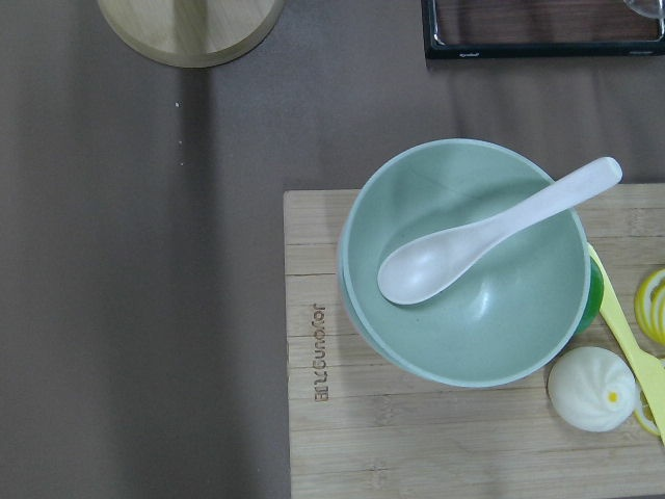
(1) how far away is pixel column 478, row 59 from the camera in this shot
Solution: Pixel column 478, row 59 sits about 394 mm away.
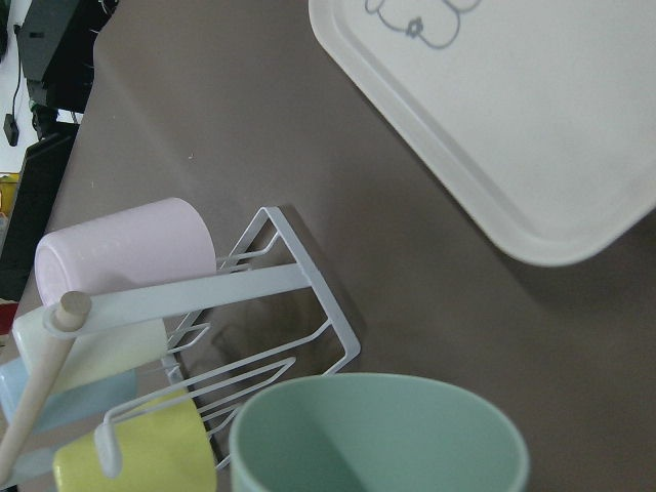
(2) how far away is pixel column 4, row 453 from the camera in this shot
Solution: Pixel column 4, row 453 sits about 256 mm away.
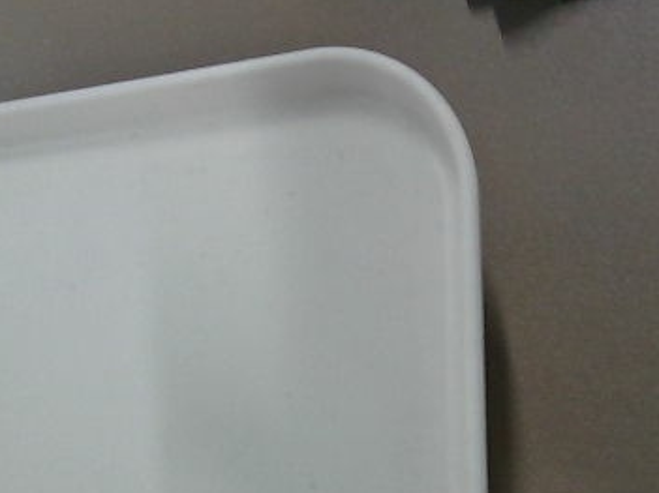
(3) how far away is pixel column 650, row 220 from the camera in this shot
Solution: Pixel column 650, row 220 sits about 201 mm away.
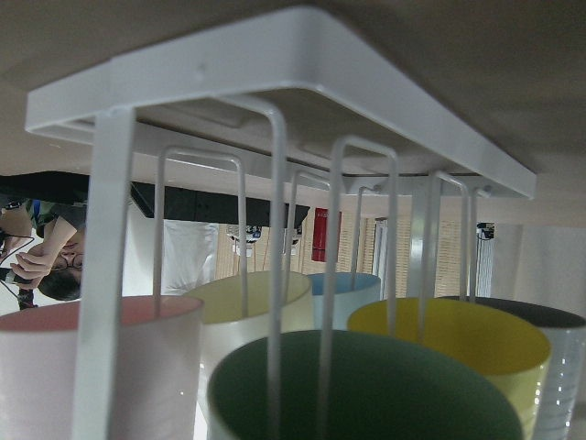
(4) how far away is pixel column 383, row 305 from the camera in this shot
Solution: Pixel column 383, row 305 sits about 213 mm away.
